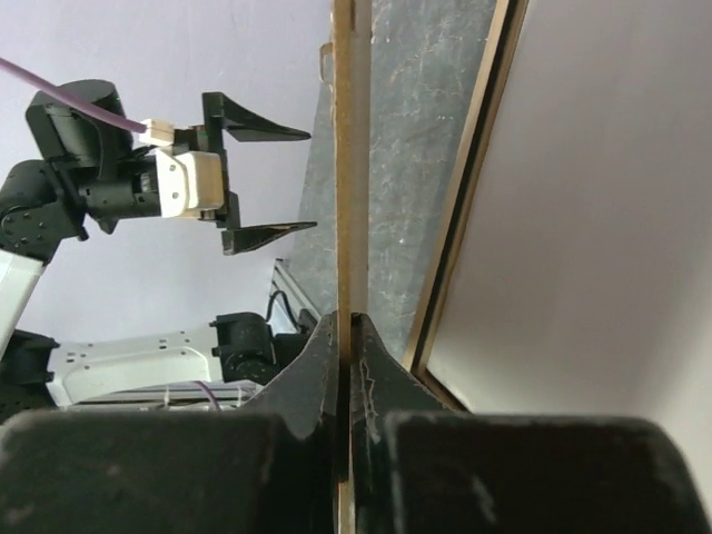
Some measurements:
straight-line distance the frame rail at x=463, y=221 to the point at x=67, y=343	19.2 inches
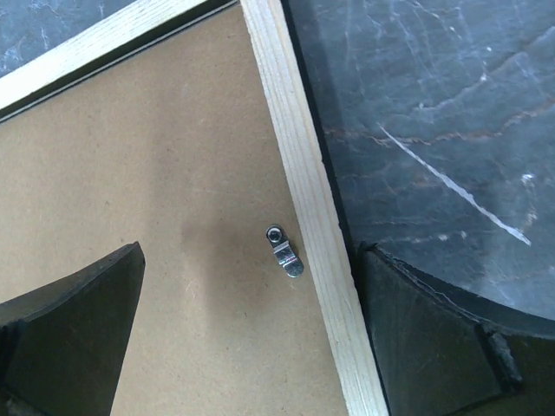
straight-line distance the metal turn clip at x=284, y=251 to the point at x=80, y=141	5.0 inches
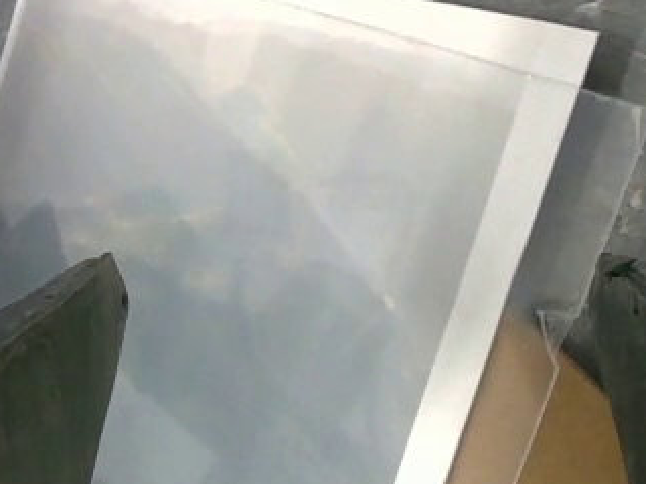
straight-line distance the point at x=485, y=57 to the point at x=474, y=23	0.4 inches
